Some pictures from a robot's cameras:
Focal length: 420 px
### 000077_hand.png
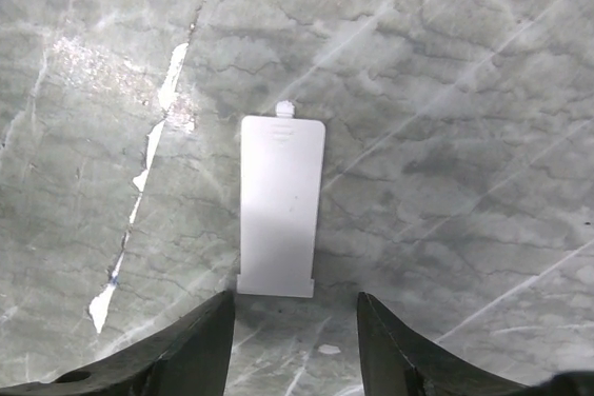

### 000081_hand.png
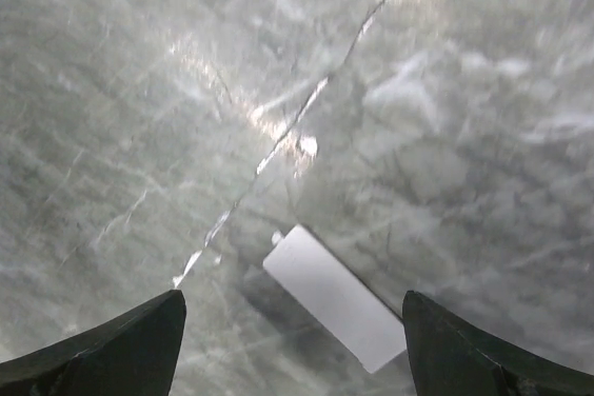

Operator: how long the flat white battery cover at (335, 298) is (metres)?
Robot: ~0.063 meters.
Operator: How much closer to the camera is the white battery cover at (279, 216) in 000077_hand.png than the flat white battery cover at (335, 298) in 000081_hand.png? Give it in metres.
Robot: 0.026 meters.
